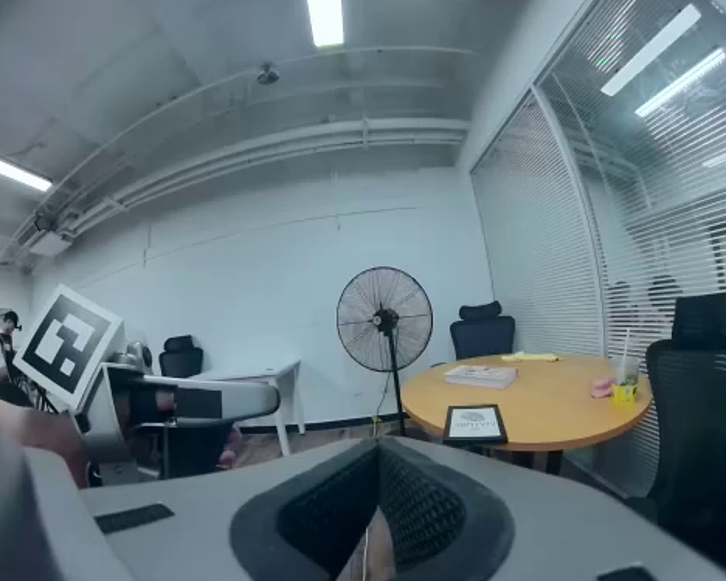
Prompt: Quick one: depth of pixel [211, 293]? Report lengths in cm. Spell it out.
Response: two hundred thirty-two centimetres

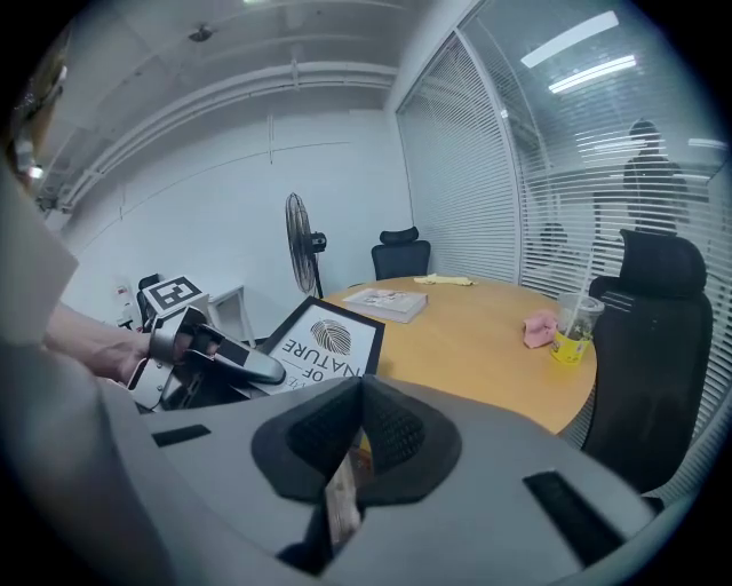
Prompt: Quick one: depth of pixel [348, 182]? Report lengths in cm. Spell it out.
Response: one hundred sixty-five centimetres

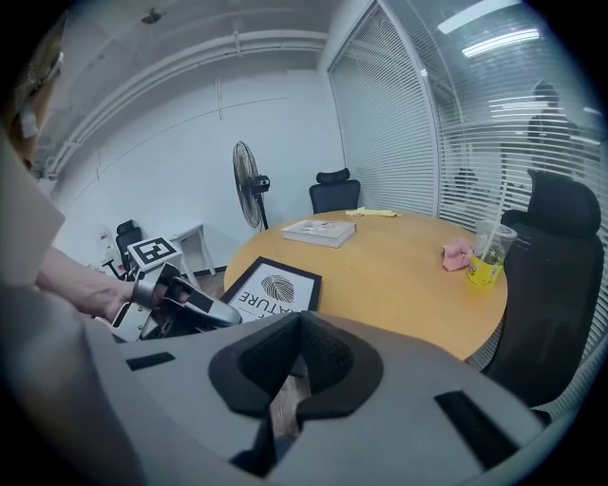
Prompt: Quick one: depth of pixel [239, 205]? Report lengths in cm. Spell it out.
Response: one hundred sixty-eight centimetres

